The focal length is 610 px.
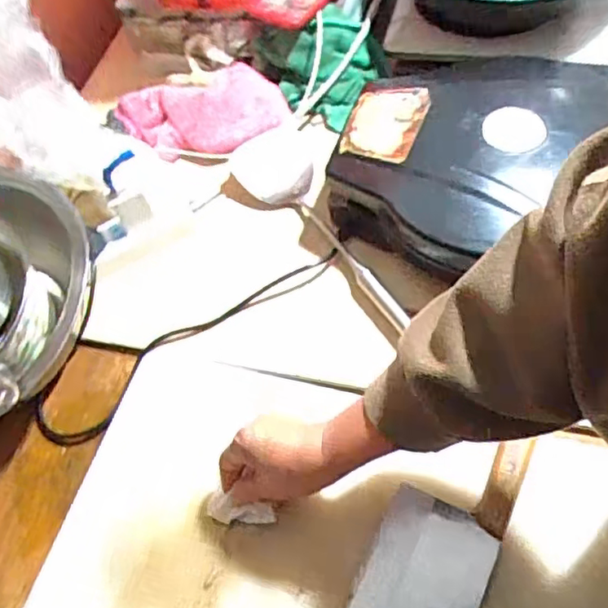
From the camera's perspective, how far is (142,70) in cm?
94.9

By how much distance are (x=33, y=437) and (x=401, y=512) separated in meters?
0.392

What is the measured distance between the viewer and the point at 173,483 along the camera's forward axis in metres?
0.598

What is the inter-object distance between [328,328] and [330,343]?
0.061 feet

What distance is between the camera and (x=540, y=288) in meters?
0.390

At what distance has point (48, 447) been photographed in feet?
2.119

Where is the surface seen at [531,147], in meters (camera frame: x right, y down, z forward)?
(0.231, -0.159, 0.623)

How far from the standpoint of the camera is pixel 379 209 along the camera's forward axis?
0.649m

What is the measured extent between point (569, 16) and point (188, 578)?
2.477 feet

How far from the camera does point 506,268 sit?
39.0cm

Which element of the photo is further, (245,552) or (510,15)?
(510,15)

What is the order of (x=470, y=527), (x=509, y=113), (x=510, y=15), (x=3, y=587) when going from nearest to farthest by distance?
(x=470, y=527), (x=3, y=587), (x=509, y=113), (x=510, y=15)

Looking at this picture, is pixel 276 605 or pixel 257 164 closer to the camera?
pixel 276 605

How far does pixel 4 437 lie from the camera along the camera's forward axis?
0.857m

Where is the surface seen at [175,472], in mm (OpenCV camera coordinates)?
(-127, 166, 606)

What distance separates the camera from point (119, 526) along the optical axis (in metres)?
0.572

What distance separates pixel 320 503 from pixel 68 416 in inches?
11.67

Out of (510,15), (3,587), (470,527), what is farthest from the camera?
(510,15)

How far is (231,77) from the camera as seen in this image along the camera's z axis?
83.3cm

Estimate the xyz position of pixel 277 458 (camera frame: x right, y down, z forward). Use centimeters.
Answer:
(-2.2, 12.7, 50.5)

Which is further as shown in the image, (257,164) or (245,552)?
(257,164)

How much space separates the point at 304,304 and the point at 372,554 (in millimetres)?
271

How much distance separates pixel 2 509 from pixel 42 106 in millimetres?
429
